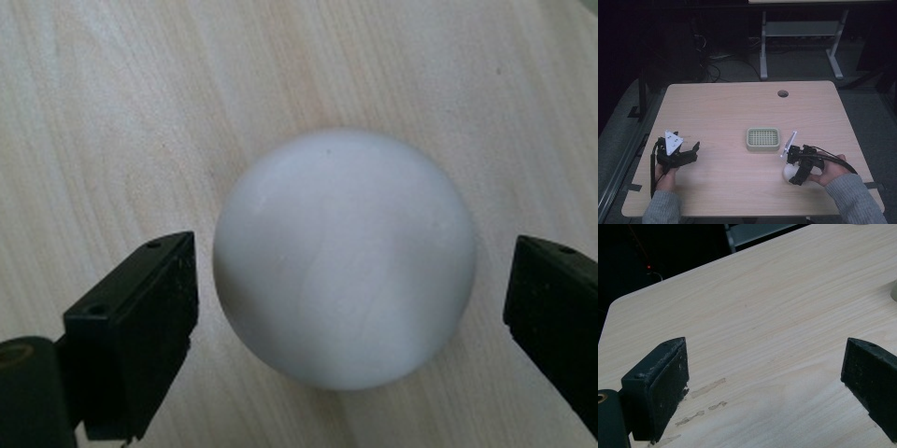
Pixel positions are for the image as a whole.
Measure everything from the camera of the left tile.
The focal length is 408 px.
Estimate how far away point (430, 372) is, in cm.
13.7
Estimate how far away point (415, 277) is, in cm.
9.6
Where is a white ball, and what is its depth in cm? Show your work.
Location: (346, 256)
Edge pixels: (226, 199), (460, 316)
Span in pixels = sqrt((460 - 226)**2 + (316 - 199)**2) = 262 px
Physical span ~ 6.4 cm
Distance = focal length * physical span / span in pixels = 408 * 6.4 / 262 = 10.0 cm
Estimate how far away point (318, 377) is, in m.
0.100
